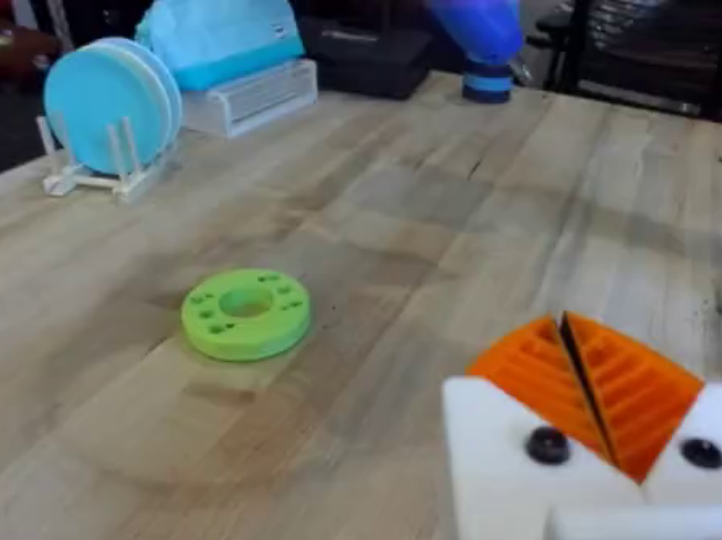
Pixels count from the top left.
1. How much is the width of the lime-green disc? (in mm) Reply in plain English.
To grasp the lime-green disc, the gripper must open about 88 millimetres.
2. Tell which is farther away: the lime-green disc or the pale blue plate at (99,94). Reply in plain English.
Checking the lime-green disc against the pale blue plate at (99,94), the farther from the camera turns out to be the pale blue plate.
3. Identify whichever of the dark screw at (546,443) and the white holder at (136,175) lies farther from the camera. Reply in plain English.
Of the dark screw at (546,443) and the white holder at (136,175), the one with the larger depth is the white holder.
